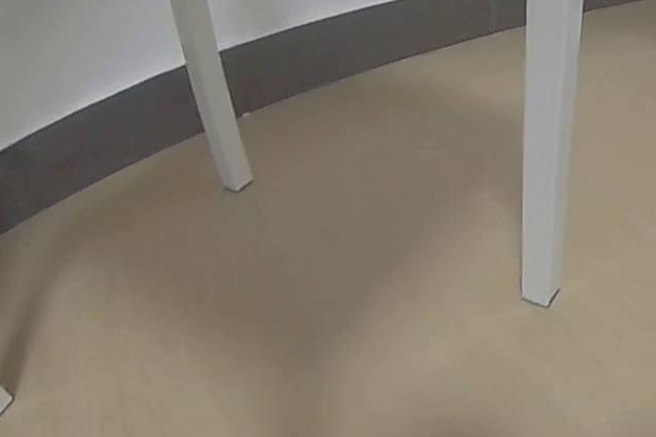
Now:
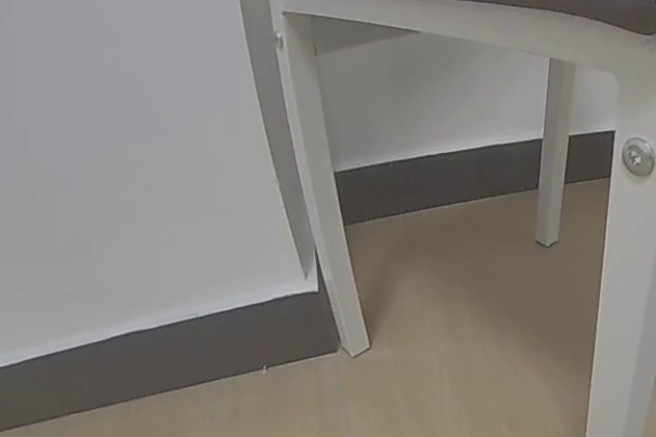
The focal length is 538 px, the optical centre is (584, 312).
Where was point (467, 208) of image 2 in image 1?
[147, 166]
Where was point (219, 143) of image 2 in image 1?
out of view
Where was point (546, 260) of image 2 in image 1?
[234, 211]
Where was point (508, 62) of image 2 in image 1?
out of view
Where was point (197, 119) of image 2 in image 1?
out of view
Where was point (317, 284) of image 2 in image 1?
out of view
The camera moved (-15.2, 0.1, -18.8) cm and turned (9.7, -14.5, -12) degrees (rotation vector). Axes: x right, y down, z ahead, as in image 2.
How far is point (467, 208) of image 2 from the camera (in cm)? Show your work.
Match in image 1: (147, 166)
Lens distortion: too large to triangulate
Depth ≈ 86.4 cm
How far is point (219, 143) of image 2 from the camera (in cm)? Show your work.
Match in image 1: out of view, so can't triangulate
Depth ≈ 41.2 cm
